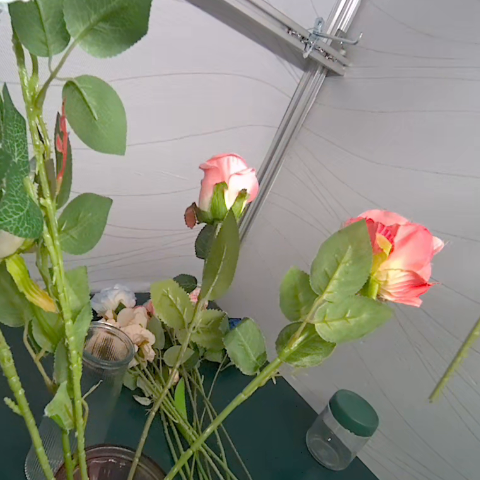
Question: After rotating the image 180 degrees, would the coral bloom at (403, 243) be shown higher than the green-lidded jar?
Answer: no

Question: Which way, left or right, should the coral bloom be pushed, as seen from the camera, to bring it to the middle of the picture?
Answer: left

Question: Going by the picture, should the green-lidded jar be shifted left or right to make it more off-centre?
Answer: right

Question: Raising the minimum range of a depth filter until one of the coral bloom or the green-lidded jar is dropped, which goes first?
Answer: the coral bloom

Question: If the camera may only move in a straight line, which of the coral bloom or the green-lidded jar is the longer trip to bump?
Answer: the green-lidded jar

